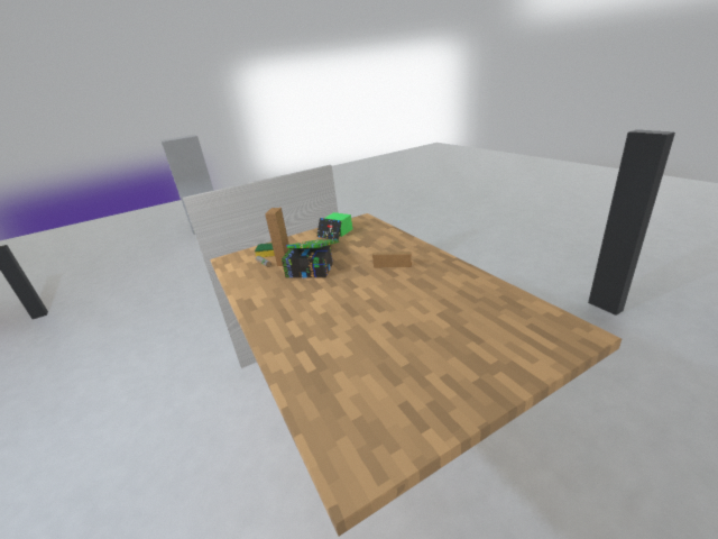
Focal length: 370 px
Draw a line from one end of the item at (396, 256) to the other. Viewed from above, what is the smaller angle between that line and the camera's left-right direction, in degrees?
9
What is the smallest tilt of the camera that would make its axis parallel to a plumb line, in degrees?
62
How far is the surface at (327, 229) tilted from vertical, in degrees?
29
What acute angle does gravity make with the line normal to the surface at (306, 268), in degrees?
90
